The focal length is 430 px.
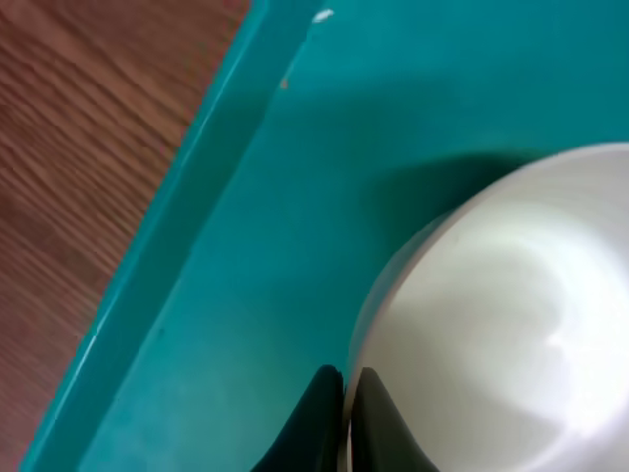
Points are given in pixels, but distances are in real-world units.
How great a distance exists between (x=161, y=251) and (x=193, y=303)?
0.079ft

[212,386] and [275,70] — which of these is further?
[212,386]

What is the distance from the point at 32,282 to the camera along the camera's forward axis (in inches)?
7.06

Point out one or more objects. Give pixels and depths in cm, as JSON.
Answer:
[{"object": "small white bowl", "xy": [545, 315], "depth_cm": 13.1}, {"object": "teal tray", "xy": [271, 197], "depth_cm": 15.8}]

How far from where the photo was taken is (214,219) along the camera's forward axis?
16.3 cm

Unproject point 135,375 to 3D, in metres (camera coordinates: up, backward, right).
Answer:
(-0.056, -0.176, -0.071)

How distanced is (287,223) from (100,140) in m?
0.079

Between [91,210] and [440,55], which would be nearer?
[440,55]

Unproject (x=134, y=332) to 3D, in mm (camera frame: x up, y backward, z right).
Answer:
(-37, -168, -69)

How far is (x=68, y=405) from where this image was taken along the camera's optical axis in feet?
0.547

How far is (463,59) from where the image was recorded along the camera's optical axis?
0.465 feet

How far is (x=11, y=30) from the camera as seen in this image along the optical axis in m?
0.168

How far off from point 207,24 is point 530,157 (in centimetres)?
12.5

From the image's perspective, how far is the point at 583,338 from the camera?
0.131m

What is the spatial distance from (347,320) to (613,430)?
0.309ft

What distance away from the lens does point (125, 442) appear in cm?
18.0

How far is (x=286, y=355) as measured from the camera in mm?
165
